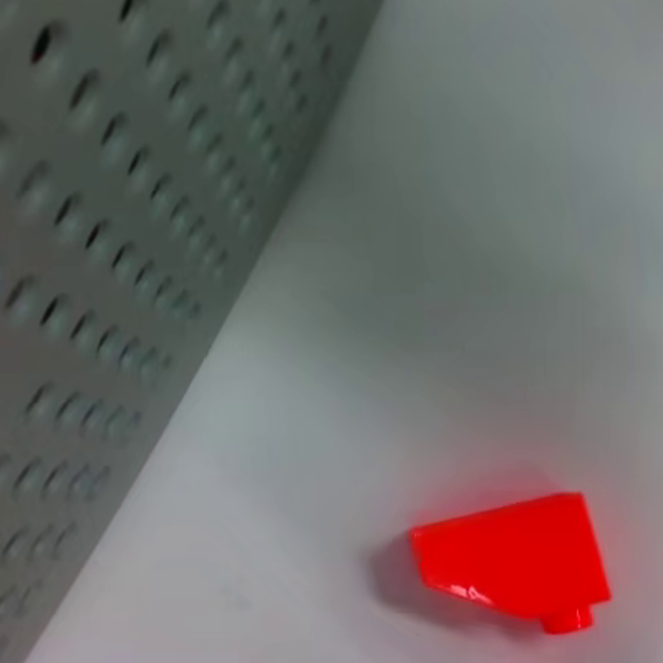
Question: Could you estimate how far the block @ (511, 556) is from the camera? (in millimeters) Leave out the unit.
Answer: 179

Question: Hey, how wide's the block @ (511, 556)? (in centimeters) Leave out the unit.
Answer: 1.9

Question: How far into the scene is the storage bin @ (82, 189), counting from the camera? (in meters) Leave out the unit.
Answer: 0.108

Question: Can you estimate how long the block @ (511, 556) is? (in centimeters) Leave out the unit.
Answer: 2.9

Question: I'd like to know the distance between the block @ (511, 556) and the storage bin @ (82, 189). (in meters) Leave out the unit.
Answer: 0.110

